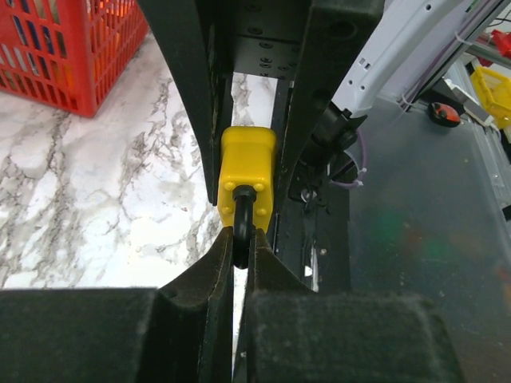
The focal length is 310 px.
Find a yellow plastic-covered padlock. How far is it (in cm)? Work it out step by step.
Pixel: (249, 147)
Endpoints: (219, 176), (272, 179)
Apparent span = √((272 − 219)² + (179 − 176)²) = 53 px
Actual span ≈ 2.3 cm
Depth = focal length × actual span / apparent span = 310 × 2.3 / 53 = 13.5 cm
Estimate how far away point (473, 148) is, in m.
0.771
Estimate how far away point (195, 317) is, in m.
0.046
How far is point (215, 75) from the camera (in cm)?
13.4
